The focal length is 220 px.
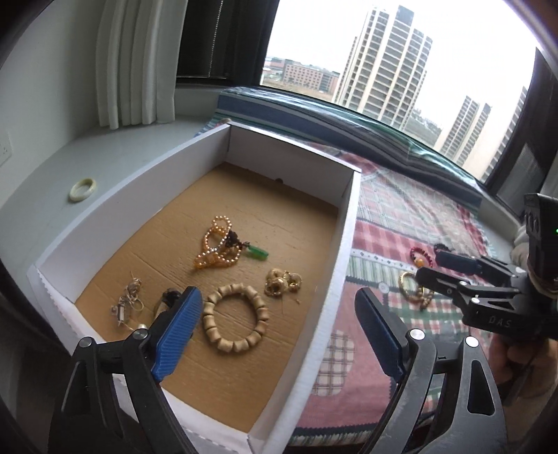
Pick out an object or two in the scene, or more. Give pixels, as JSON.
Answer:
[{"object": "wooden bracelet", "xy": [235, 318]}]

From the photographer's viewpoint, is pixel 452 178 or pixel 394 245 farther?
pixel 452 178

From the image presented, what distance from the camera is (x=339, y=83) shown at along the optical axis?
0.662 meters

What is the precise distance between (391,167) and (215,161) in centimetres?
59.9

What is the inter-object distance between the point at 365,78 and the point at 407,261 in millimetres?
692

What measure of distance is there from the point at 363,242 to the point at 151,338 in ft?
1.318

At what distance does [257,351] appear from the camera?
0.230m

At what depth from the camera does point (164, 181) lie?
319mm

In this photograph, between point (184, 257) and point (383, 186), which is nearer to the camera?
point (184, 257)

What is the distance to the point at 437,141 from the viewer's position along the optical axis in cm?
70.7

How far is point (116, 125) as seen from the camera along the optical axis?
55.0 cm

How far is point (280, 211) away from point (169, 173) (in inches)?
8.54

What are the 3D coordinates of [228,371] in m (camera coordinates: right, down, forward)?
(-0.055, 0.160, 0.206)

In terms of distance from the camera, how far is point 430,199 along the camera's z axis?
2.085 ft

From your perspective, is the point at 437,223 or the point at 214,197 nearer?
the point at 214,197

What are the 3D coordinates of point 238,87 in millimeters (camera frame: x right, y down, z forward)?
(-143, -531, 659)

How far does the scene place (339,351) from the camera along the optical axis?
0.248 meters

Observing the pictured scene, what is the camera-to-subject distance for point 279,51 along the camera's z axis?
61.2cm
